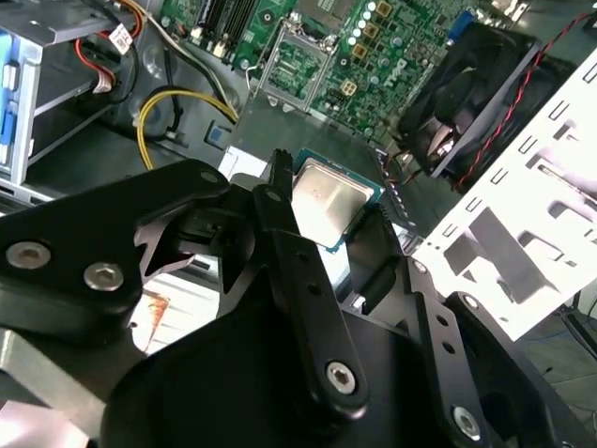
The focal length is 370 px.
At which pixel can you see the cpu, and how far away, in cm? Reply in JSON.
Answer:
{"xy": [326, 200], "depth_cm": 14.7}

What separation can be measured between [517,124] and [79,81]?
298 millimetres

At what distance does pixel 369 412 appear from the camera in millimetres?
67

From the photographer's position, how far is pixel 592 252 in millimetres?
473

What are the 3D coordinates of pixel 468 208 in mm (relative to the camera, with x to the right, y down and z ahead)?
(106, -9, 229)

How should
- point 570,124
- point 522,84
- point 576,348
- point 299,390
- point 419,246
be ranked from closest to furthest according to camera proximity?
1. point 299,390
2. point 522,84
3. point 419,246
4. point 570,124
5. point 576,348

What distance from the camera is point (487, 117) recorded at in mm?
212

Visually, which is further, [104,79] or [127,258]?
[104,79]

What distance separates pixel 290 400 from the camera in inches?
2.47

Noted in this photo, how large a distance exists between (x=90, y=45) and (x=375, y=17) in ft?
0.814

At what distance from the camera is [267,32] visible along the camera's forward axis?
0.315 meters

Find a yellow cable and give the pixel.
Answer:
(142,124)

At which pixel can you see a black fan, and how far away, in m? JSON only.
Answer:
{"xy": [476, 92], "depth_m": 0.234}

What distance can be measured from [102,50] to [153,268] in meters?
0.312

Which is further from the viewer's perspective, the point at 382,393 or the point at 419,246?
the point at 419,246

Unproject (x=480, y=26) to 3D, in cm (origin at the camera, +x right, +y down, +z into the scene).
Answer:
(12.5, -13.6, 25.3)

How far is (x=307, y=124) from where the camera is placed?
0.334 metres

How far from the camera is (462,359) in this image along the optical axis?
8.4 cm

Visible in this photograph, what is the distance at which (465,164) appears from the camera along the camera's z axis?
9.05 inches

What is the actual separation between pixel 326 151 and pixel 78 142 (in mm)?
212
